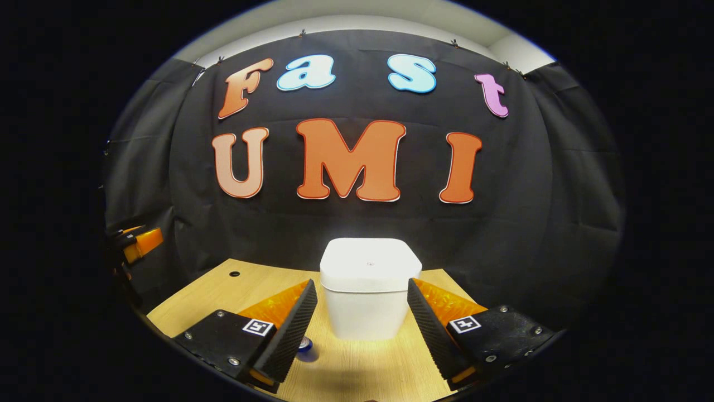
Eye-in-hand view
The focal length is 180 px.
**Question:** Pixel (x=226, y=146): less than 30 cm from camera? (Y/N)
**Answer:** N.

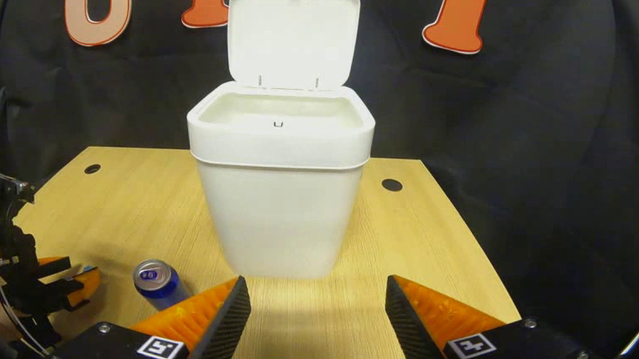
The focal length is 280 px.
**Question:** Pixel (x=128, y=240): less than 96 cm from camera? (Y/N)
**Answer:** Y.

